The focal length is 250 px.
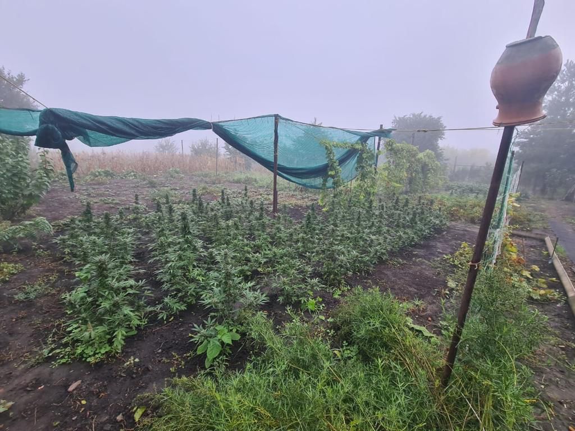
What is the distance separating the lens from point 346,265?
3230 millimetres

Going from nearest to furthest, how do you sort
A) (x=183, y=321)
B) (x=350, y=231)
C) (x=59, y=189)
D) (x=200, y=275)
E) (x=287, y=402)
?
(x=287, y=402) → (x=183, y=321) → (x=200, y=275) → (x=350, y=231) → (x=59, y=189)

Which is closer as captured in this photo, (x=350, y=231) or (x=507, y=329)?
(x=507, y=329)

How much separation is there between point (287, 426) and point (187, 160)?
15165 mm

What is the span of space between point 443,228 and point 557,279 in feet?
7.75

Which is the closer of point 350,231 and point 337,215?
point 350,231

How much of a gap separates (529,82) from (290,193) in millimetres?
8683

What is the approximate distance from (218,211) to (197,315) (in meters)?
2.75

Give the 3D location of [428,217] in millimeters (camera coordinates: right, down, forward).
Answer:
(3145, 44, 5656)

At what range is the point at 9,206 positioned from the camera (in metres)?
4.42

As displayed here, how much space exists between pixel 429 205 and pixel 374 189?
1.52 m

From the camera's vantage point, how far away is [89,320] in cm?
215

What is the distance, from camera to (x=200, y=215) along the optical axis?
474cm

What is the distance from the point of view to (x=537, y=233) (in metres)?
6.04

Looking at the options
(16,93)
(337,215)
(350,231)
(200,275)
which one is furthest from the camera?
(16,93)

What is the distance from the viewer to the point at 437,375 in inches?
56.4

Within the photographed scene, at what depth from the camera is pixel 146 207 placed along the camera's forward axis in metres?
6.16

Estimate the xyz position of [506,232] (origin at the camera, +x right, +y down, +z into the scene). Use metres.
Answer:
(3.97, 0.30, 4.58)

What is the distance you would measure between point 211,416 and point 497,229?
3.90 m

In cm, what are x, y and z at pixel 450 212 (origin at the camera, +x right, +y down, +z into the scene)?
(470, -9, 729)

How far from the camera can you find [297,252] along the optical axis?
12.2 ft

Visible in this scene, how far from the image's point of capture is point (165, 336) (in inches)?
87.7

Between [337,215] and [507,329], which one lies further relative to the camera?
[337,215]
